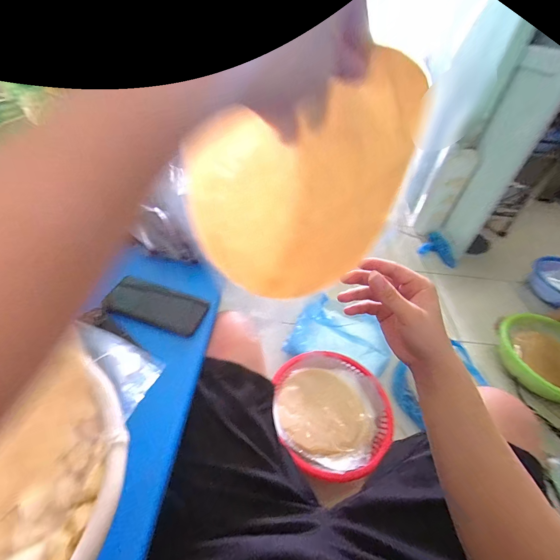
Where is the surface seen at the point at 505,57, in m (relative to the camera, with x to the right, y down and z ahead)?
(0.965, -0.953, 1.251)

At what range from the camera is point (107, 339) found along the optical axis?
1.093 ft

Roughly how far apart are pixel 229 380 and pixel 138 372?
159 millimetres

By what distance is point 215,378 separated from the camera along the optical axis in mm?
439

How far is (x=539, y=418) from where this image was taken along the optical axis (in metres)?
0.903

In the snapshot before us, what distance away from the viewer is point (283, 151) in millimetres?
211

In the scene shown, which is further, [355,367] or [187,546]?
[355,367]

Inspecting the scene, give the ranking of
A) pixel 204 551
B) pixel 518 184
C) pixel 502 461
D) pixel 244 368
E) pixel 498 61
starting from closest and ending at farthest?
pixel 502 461
pixel 204 551
pixel 244 368
pixel 498 61
pixel 518 184

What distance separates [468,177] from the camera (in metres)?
1.448

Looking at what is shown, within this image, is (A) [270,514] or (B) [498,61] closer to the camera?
(A) [270,514]

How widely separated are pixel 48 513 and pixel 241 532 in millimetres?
214

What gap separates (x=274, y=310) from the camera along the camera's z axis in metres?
1.037

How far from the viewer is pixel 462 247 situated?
1644 millimetres

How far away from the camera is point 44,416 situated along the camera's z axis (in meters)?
0.279

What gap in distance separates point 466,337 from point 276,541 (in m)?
1.119

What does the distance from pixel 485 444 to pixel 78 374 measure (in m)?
0.433

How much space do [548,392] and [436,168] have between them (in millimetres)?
1199

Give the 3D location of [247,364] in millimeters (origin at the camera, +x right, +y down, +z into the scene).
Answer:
(-54, 140, 487)

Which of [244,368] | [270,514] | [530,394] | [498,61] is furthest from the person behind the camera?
[498,61]

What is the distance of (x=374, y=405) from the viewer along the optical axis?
82.2 cm

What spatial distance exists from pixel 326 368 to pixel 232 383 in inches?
18.99

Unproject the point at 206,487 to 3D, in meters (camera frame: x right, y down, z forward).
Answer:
(-0.096, 0.269, 0.380)

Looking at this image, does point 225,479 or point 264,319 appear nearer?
point 225,479
